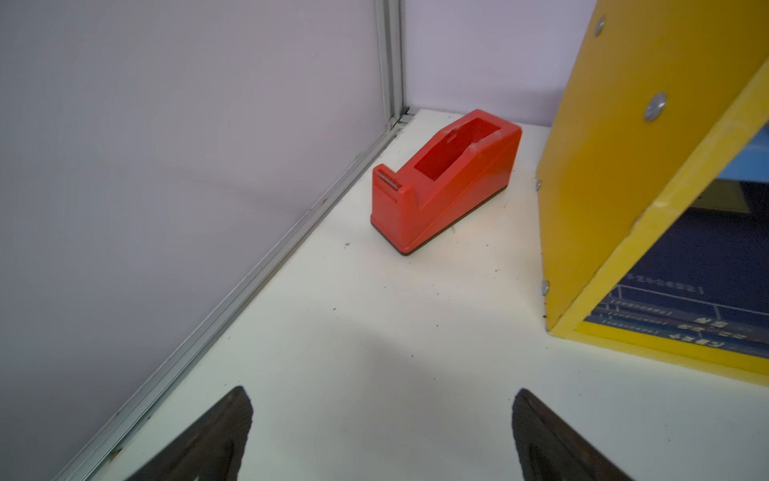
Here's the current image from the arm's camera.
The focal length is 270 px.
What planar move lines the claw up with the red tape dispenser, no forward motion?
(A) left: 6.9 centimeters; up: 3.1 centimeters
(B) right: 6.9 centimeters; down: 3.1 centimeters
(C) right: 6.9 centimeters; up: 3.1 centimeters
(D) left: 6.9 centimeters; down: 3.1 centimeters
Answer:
(C) right: 6.9 centimeters; up: 3.1 centimeters
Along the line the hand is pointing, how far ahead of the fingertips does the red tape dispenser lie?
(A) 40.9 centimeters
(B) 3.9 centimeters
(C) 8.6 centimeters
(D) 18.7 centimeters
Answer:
(D) 18.7 centimeters
